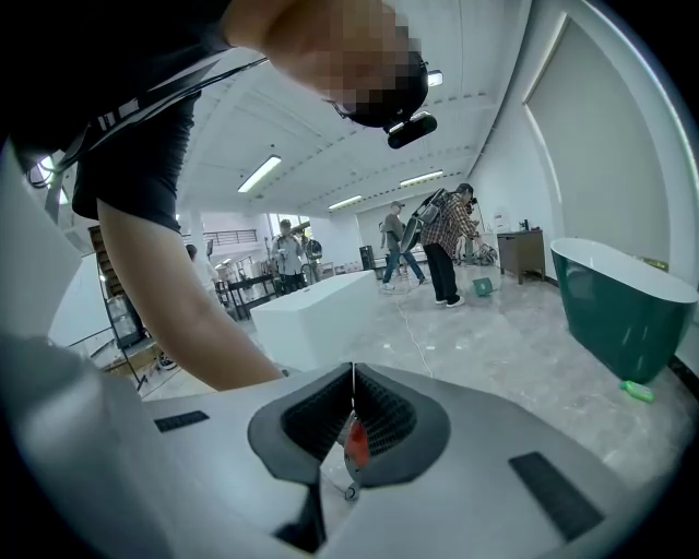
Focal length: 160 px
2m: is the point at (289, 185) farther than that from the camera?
Yes

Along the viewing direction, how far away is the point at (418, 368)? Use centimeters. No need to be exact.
104cm, roughly.

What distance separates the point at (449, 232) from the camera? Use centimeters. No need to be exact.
161cm, roughly.

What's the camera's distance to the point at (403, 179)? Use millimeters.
About 3916mm.

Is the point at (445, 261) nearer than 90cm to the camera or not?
No

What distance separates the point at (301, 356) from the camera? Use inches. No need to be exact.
49in, roughly.

